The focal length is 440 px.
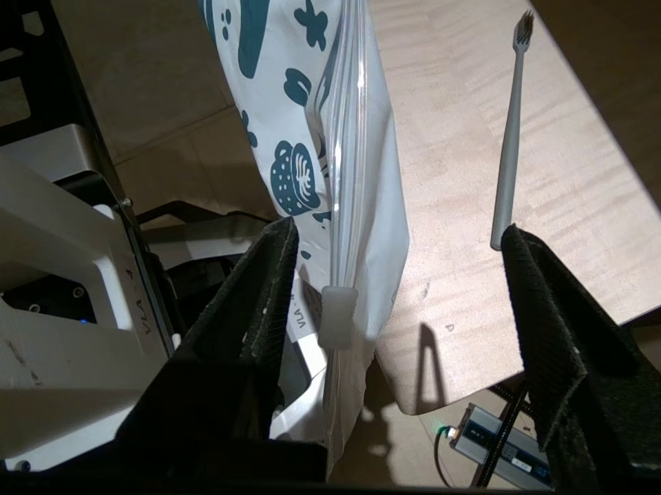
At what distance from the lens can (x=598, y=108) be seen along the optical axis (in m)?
0.303

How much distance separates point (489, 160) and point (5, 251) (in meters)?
0.316

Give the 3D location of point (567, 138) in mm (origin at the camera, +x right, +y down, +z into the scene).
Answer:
(166, -77, 299)

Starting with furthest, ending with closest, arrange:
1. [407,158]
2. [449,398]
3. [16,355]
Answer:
[407,158] > [449,398] > [16,355]

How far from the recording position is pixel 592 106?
0.303 metres

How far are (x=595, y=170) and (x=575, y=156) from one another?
1.7cm

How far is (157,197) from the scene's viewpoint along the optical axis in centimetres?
113.9

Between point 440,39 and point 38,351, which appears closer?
point 38,351

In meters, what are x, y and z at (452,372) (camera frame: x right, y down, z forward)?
(0.075, 0.077, 0.269)

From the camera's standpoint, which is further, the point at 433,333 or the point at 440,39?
the point at 440,39

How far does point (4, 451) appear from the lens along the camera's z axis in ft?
1.055

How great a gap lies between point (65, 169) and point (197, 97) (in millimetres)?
847

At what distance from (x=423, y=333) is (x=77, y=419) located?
25.1cm

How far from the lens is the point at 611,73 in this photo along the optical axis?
30.9cm

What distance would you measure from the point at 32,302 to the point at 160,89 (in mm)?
945

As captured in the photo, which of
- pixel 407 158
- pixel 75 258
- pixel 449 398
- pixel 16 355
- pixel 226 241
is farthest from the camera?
pixel 226 241

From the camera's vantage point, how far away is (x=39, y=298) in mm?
413

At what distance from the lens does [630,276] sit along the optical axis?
0.274m

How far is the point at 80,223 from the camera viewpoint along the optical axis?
340 mm

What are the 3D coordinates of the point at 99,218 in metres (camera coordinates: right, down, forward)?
(-0.188, -0.023, 0.379)

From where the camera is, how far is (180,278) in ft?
2.801

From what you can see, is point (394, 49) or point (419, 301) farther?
point (394, 49)

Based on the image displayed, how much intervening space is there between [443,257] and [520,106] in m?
0.125
